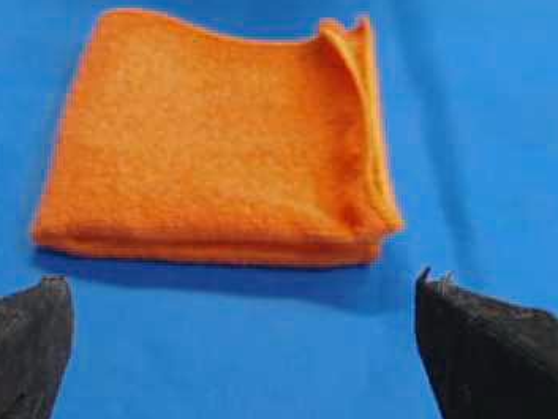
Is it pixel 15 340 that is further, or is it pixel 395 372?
pixel 395 372

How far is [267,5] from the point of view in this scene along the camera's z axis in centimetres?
55.1

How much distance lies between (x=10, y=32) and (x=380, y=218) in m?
0.238

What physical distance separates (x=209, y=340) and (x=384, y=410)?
70 mm

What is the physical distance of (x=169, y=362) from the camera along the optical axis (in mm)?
370

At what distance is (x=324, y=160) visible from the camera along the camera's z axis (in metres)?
0.436

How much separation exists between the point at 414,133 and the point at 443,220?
5.9cm

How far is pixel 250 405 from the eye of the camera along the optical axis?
14.13 inches

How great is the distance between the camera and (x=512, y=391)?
11.5cm

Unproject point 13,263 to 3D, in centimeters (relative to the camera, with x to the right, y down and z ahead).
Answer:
(-10.7, 2.2, 40.0)

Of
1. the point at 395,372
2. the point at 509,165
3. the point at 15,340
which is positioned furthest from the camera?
the point at 509,165

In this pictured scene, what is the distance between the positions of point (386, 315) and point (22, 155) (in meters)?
0.179

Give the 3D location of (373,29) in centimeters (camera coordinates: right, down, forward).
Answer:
(5.0, -9.5, 54.2)

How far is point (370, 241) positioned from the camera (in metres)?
0.398

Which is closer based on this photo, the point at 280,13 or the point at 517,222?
the point at 517,222

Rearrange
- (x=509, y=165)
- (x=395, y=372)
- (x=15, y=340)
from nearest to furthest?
(x=15, y=340) → (x=395, y=372) → (x=509, y=165)

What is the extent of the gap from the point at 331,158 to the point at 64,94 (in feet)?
0.459

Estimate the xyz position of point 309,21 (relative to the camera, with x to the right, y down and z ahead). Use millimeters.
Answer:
(16, -100, 543)

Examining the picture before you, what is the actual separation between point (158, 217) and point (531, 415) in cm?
30.6

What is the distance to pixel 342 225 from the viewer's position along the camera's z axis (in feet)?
1.311

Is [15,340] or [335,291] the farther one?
[335,291]

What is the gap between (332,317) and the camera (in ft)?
1.286

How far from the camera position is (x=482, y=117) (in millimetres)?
490
